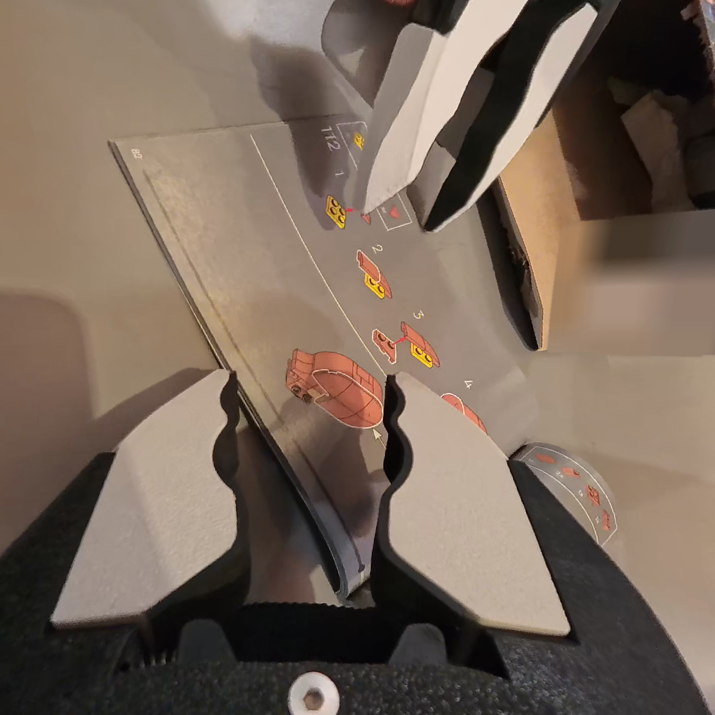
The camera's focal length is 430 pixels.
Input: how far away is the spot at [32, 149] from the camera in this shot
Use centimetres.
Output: It's 13.8 centimetres away.
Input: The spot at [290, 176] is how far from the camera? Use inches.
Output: It's 7.6 inches away.
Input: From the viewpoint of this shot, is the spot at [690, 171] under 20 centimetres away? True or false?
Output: False.
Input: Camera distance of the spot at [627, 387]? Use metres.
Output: Depth: 0.303 metres.
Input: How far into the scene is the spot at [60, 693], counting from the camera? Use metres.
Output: It's 0.045 metres away.
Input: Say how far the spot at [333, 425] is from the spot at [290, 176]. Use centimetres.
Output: Straight line: 11.0 centimetres.
